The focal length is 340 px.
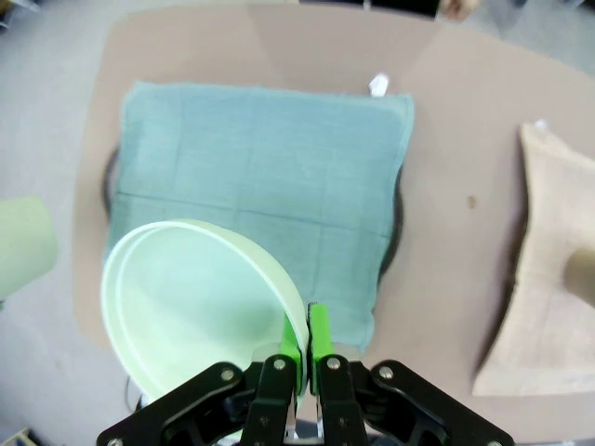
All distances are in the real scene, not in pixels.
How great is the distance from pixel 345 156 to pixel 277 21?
0.710ft

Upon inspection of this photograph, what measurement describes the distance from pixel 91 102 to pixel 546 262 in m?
0.736

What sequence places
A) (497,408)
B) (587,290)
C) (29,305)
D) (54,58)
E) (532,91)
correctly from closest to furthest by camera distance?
(587,290) → (532,91) → (497,408) → (54,58) → (29,305)

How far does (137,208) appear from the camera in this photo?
46.1 centimetres

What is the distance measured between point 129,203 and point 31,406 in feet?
9.247

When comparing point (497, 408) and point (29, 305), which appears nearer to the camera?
point (497, 408)

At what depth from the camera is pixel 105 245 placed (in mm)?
489

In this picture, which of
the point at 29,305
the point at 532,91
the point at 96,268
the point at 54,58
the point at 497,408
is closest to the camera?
the point at 532,91

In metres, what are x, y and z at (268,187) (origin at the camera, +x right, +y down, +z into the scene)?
(-0.038, -0.054, 0.422)

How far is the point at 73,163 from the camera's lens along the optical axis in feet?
4.843

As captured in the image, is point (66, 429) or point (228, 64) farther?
point (66, 429)

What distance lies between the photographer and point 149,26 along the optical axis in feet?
1.448

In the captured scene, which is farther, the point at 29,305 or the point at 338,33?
the point at 29,305

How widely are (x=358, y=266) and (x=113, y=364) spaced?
1.723 m

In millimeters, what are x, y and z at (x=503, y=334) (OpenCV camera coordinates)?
(264, 135, 365)

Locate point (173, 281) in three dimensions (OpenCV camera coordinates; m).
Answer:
(-0.064, 0.026, 0.165)

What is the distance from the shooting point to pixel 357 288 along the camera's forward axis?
411 millimetres

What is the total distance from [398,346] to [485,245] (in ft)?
0.574

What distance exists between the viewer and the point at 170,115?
43.7 centimetres

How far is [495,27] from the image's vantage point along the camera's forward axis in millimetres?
1053

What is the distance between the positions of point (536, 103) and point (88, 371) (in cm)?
224.9

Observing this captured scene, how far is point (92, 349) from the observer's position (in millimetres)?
1580

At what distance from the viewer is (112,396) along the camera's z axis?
1596 millimetres
